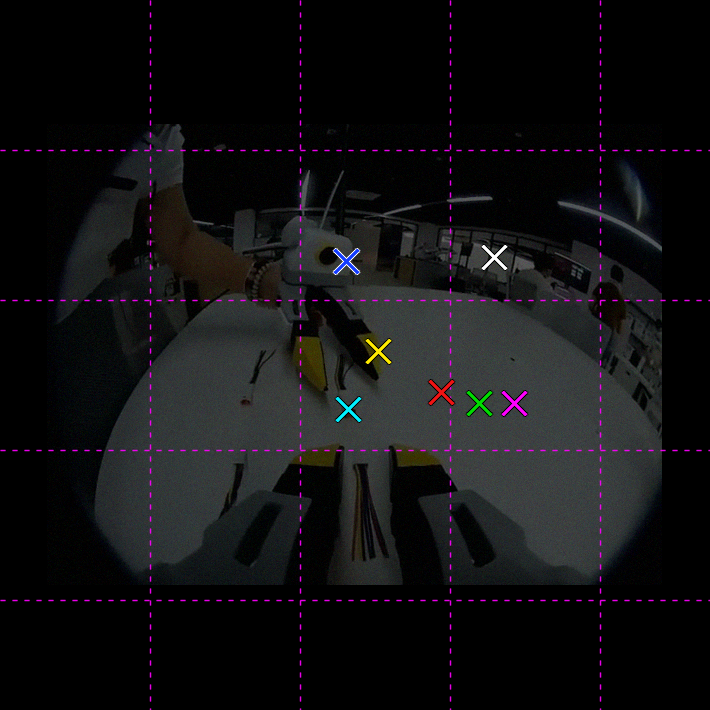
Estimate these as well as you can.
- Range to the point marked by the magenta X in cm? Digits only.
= 19.0
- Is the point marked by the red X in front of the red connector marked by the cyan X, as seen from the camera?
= No.
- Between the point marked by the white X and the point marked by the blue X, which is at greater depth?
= point marked by the white X
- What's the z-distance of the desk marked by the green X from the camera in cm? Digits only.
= 19.0
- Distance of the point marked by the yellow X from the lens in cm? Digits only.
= 20.3
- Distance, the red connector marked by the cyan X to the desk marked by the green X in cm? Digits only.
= 14.0
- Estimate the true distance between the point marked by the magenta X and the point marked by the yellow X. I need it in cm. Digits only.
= 17.8
